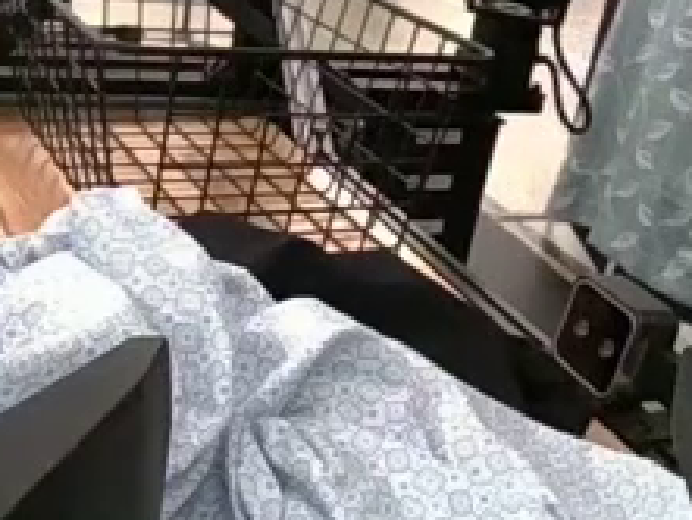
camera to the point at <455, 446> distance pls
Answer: Roughly 32.6 cm from the viewpoint.
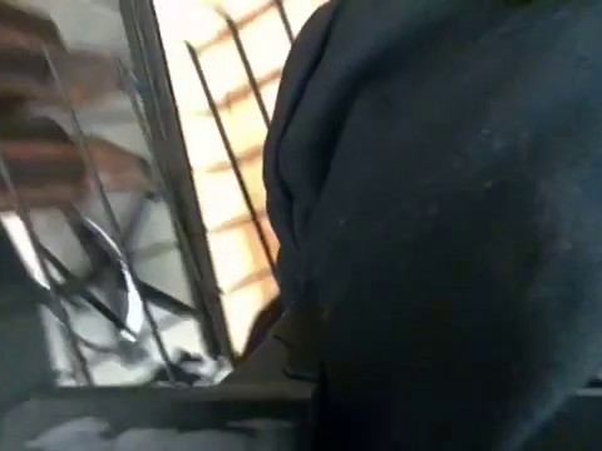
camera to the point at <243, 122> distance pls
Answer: Roughly 19.7 cm from the viewpoint.
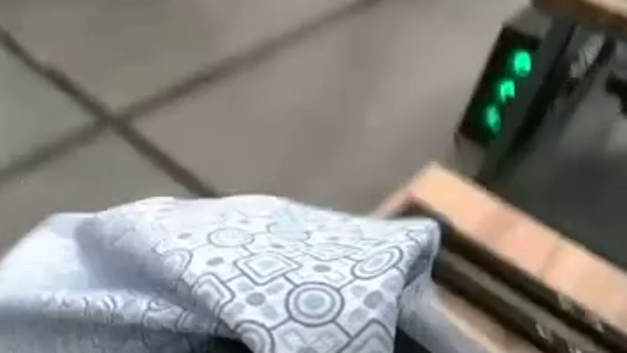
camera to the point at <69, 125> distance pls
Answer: Roughly 206.5 cm from the viewpoint.
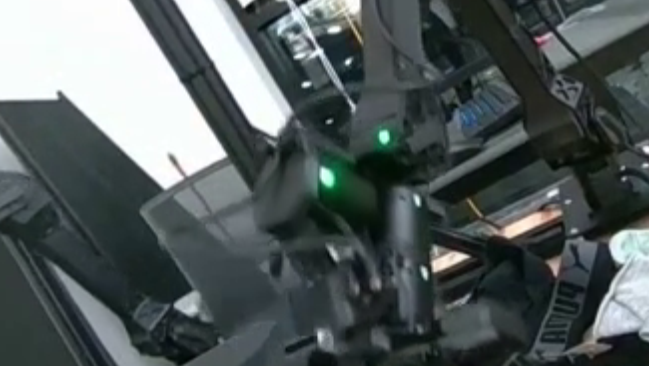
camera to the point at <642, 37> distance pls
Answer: Roughly 111.7 cm from the viewpoint.
